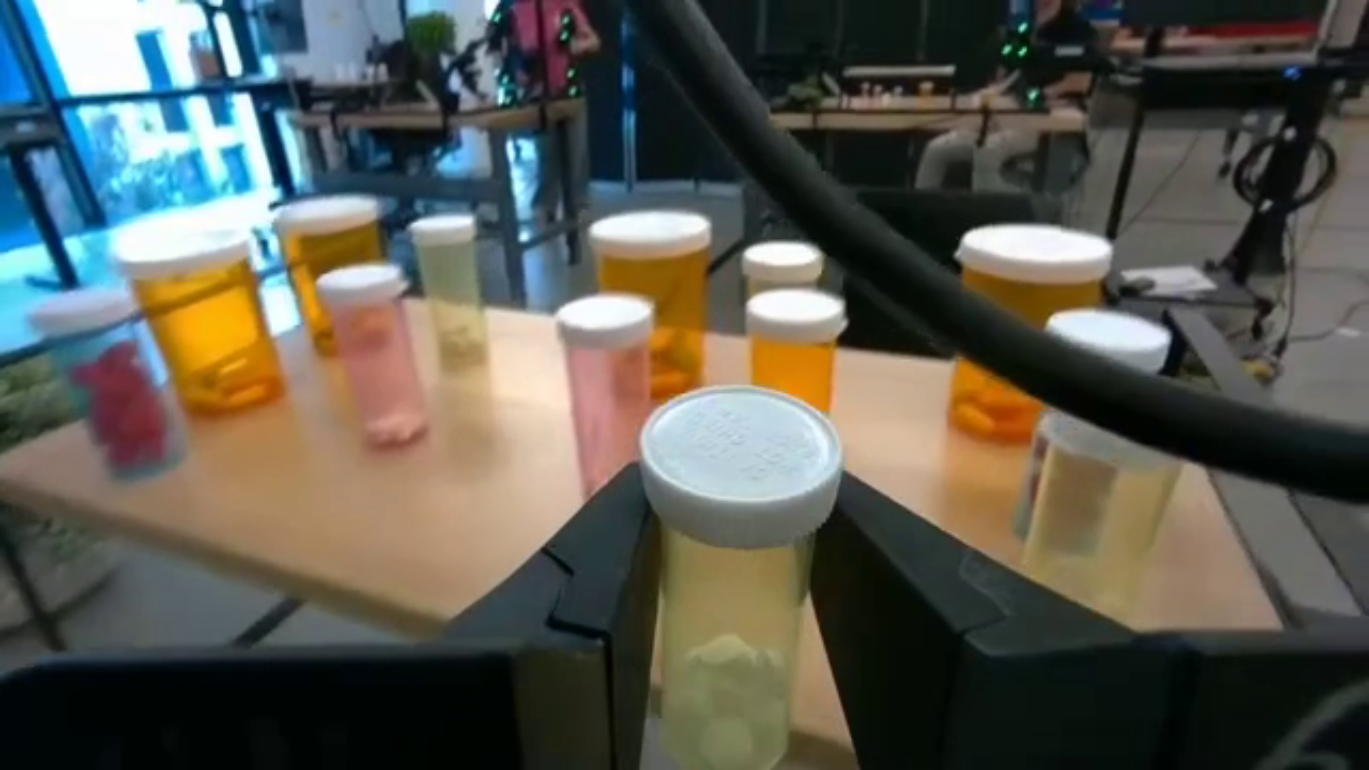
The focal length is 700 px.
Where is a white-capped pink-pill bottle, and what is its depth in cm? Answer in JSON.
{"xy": [606, 319], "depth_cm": 18.9}
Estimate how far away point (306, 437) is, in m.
0.26
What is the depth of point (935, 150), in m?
2.58
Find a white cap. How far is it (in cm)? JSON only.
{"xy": [739, 441], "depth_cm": 9.6}
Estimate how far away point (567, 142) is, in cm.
337.0
